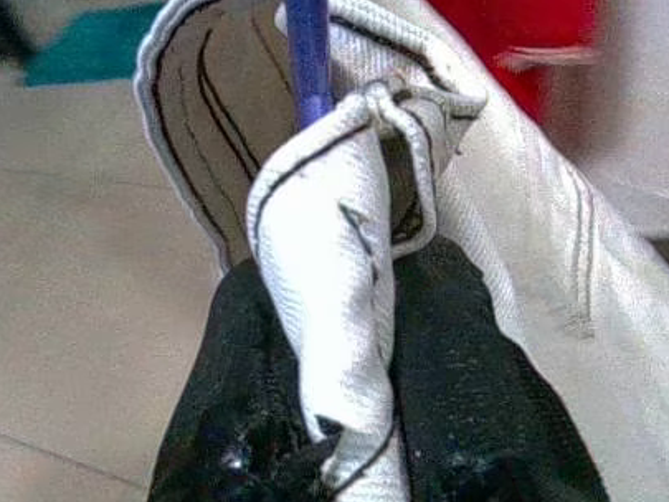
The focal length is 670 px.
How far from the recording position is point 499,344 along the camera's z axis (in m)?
0.066

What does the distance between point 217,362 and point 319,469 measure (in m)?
0.015

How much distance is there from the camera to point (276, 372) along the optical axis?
0.061m

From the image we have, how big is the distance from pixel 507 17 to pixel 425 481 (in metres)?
0.475

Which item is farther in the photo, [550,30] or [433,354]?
[550,30]

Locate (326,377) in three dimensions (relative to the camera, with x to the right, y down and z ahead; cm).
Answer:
(-0.1, 1.1, 5.9)

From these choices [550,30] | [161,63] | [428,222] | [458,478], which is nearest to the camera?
[458,478]

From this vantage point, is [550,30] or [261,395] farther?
[550,30]

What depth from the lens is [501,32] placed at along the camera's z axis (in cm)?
49.5

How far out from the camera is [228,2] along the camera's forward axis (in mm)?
95

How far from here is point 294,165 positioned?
62 mm

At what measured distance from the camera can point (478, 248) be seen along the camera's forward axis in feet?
0.296

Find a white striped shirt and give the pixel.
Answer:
[517,238]

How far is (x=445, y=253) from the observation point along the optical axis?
2.97 inches

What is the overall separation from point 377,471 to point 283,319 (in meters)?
0.016

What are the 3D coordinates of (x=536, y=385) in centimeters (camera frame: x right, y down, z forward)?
(1.9, 1.3, 6.3)

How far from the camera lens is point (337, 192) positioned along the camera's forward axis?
6.1cm
